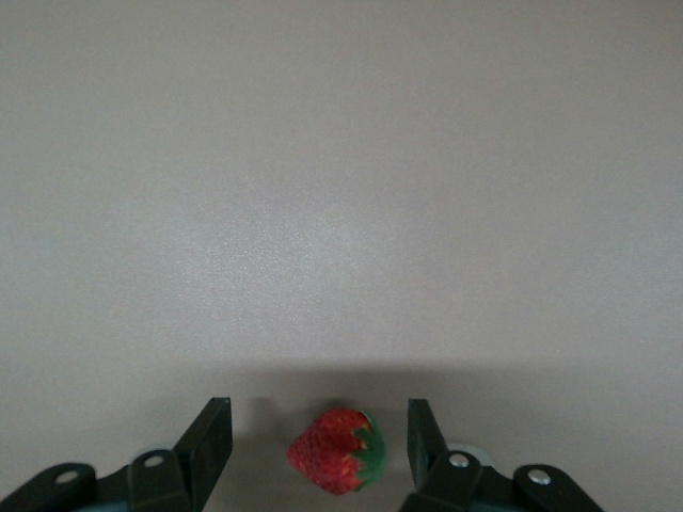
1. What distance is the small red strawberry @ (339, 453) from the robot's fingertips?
Approx. 1.7 cm.
